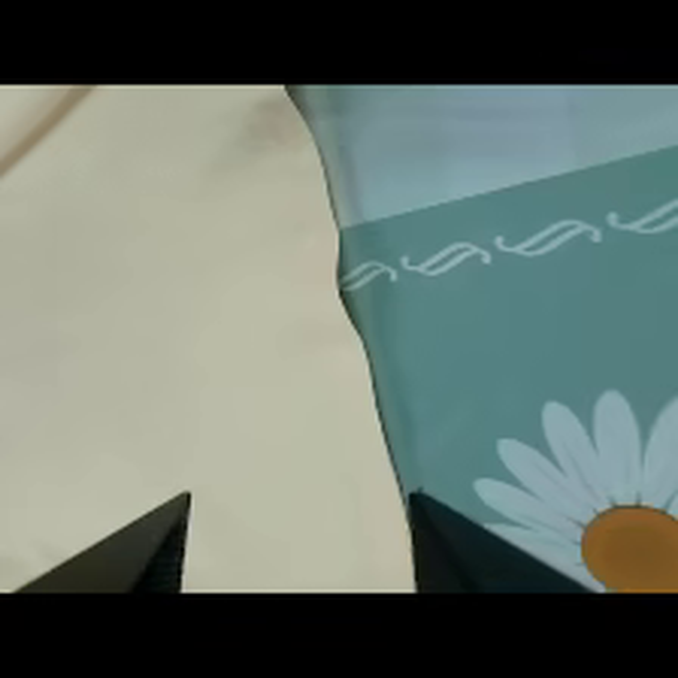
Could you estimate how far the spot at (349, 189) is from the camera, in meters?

0.256 m

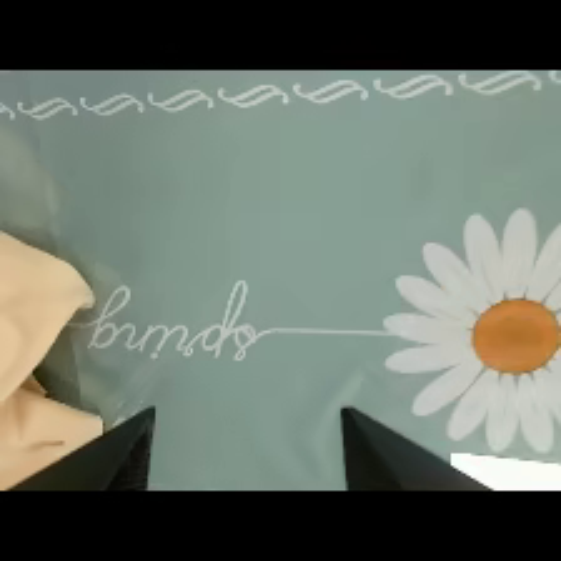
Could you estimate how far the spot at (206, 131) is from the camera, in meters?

0.275 m

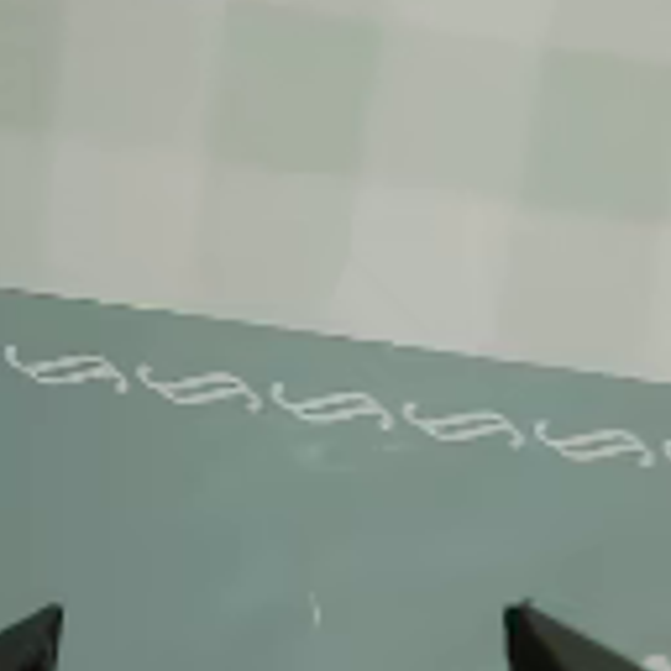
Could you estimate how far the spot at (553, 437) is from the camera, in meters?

0.325 m

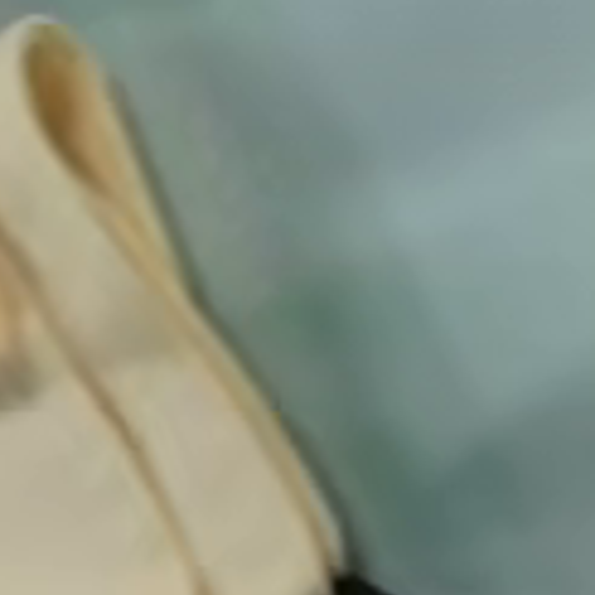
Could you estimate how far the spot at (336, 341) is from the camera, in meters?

0.164 m

